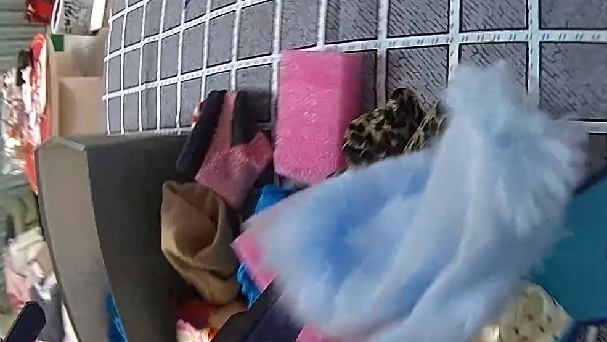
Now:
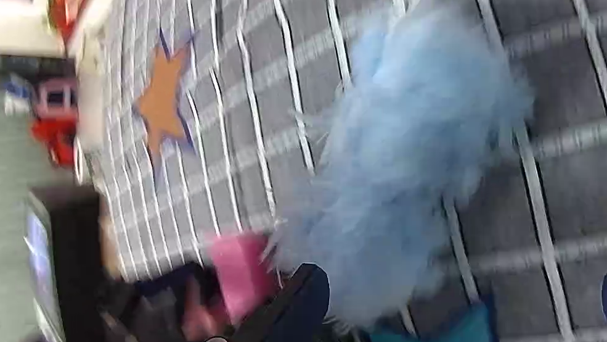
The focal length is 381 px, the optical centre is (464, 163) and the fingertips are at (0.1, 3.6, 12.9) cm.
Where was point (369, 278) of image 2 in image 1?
[521, 110]
